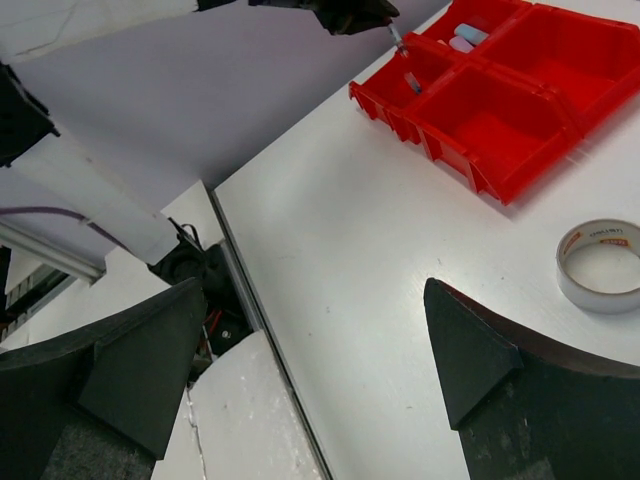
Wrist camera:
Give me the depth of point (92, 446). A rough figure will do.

0.08m.

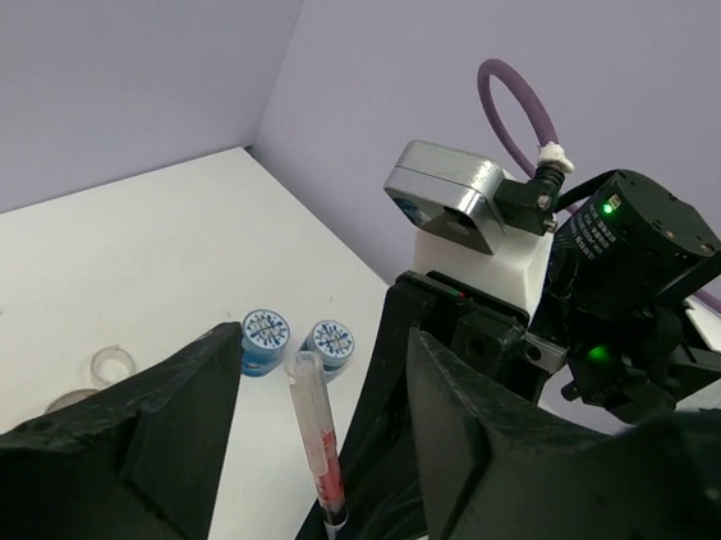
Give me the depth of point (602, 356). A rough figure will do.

0.29m.

